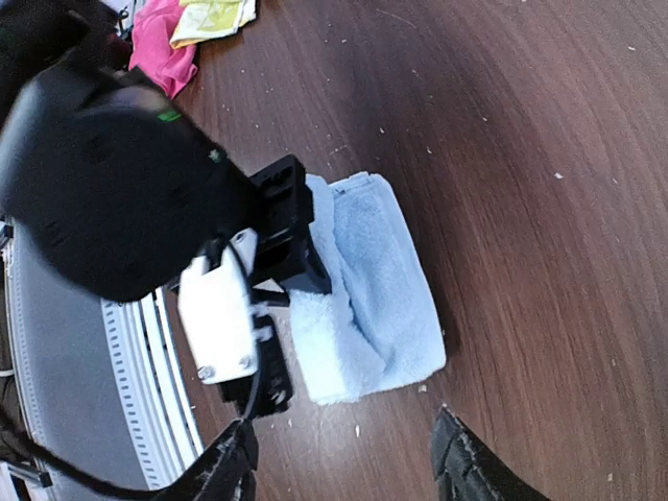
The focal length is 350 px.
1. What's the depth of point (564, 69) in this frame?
The depth is 254 millimeters.
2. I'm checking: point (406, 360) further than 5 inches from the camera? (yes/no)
yes
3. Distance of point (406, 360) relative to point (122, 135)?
Best guess: 235 millimeters.
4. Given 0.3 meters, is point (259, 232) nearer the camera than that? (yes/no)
yes
